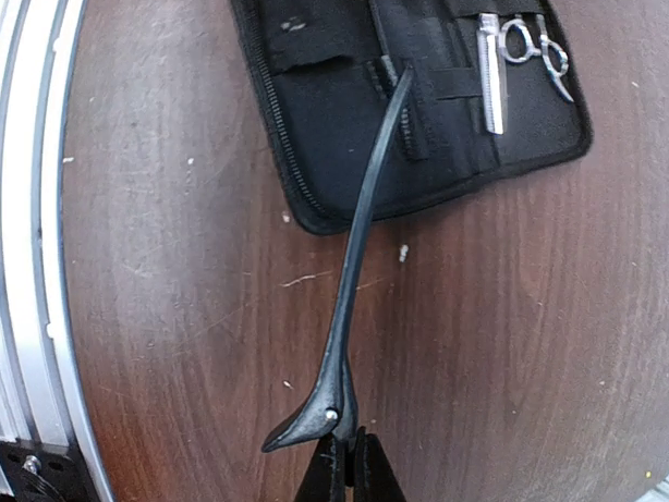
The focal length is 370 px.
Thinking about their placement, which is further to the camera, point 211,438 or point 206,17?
point 211,438

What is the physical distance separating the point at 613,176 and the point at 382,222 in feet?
0.66

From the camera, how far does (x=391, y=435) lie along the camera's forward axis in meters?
0.21

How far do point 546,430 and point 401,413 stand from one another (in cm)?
14.1

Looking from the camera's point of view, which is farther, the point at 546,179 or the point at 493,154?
the point at 546,179

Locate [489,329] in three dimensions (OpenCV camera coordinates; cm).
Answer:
(9.6, 4.9, 21.3)

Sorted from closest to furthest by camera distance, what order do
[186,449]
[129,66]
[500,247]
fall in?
1. [129,66]
2. [186,449]
3. [500,247]

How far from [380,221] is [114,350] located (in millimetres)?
157

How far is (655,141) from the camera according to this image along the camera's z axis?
0.781ft

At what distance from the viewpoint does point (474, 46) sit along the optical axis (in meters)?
0.18

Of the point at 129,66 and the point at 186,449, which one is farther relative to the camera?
the point at 186,449

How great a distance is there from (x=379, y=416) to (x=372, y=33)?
214 millimetres

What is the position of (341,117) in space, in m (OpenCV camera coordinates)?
(0.003, -0.066, 0.174)

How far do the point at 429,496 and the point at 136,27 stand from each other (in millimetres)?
349

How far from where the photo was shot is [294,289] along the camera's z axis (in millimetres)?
185

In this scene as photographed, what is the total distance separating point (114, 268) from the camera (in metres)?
0.16

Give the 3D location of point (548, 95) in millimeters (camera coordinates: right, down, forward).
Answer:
(136, -100, 194)

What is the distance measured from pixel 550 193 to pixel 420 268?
0.354 feet

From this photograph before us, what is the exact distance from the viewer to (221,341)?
180 mm

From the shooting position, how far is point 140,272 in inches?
6.59

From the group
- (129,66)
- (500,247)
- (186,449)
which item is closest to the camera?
(129,66)

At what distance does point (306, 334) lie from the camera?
0.618 feet

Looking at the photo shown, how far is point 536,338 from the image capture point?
0.22 m
